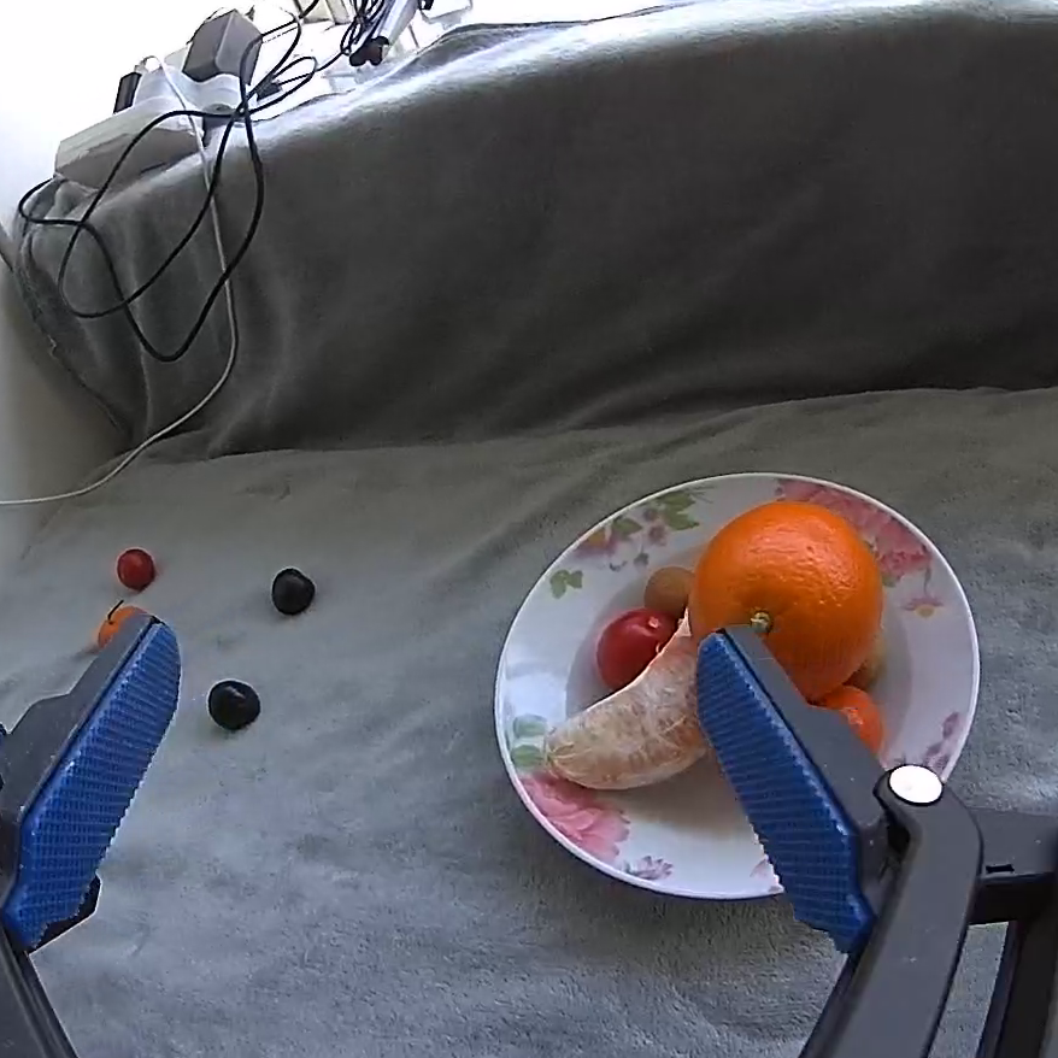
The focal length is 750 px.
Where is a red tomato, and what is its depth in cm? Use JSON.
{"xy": [630, 639], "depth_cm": 26.3}
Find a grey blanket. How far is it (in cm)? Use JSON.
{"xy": [342, 993], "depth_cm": 21.2}
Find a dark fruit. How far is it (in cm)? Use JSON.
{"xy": [295, 591], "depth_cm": 38.0}
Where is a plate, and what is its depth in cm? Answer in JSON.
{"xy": [677, 835], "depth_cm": 21.0}
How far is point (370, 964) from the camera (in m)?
0.219
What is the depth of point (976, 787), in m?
0.183
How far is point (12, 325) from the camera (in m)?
0.532
